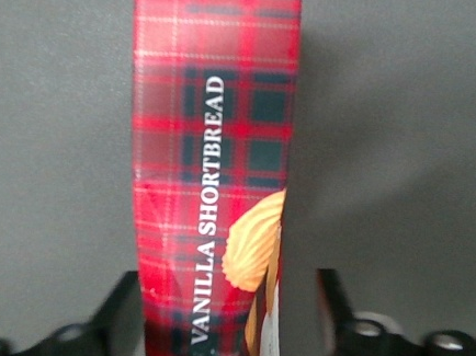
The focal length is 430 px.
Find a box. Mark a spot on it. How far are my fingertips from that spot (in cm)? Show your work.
Where the fingertips would meet: pixel (227, 282), depth ≈ 16.3 cm
Box: pixel (215, 41), depth ≈ 10.1 cm
Forward = object depth - fingertip depth = 10.1 - 16.3 = -6.2 cm
Right of the fingertips ≈ 0.2 cm
Down from the fingertips ≈ -7.7 cm
Distance = √(forward² + right² + down²) = √((-6.2)² + 0.2² + (-7.7)²) = 9.9 cm
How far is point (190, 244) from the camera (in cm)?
10.7
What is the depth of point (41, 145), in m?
0.21
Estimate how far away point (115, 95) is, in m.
0.21
